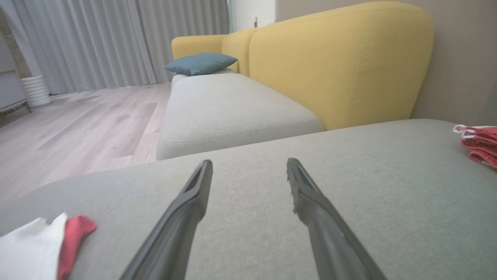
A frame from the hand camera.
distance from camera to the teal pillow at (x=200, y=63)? 153.2 cm.
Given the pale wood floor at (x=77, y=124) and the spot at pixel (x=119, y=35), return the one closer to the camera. The pale wood floor at (x=77, y=124).
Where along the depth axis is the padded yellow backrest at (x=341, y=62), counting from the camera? 59.0 cm.
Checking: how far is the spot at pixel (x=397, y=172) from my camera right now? 29.3 cm.
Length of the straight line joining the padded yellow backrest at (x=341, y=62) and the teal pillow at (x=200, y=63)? 123.4 cm.
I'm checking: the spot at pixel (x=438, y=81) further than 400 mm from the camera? Yes.
